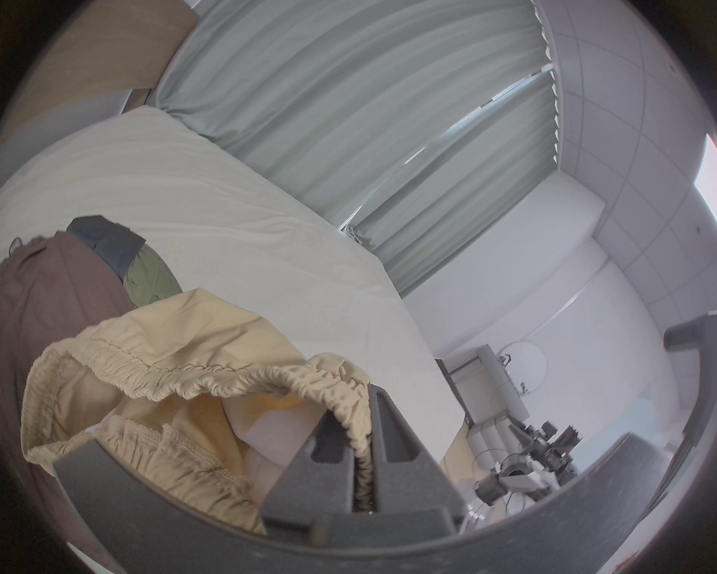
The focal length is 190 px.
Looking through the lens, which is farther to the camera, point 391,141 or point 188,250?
point 391,141

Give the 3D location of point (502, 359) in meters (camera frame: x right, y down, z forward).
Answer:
(1.836, 0.917, 2.040)

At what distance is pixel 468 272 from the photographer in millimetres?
2025

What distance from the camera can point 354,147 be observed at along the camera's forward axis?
0.99m

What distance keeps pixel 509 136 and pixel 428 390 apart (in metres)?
2.02

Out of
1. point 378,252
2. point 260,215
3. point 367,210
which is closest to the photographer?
point 260,215

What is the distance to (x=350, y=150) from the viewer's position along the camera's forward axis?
1.00 m

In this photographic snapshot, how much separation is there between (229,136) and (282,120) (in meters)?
0.28

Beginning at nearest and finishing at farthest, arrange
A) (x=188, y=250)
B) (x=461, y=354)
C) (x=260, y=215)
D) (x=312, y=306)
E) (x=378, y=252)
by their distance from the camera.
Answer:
(x=188, y=250) < (x=312, y=306) < (x=260, y=215) < (x=378, y=252) < (x=461, y=354)

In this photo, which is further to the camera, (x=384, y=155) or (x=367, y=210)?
(x=367, y=210)

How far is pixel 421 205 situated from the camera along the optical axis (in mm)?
1460

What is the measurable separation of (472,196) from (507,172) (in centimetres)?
48.4

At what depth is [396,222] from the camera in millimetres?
1526

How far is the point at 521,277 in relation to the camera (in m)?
1.69

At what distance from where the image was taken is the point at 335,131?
891 millimetres

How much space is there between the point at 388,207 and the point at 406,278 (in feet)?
3.17

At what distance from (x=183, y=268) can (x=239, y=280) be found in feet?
0.42

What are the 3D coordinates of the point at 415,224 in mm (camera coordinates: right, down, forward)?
(515, -568, 1659)

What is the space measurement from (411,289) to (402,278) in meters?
0.29

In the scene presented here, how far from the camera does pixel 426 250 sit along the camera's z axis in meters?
1.93

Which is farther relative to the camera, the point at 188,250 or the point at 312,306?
the point at 312,306

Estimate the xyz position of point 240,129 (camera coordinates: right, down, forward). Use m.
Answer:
(-0.581, -0.777, 0.692)

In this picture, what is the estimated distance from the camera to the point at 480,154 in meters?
1.20
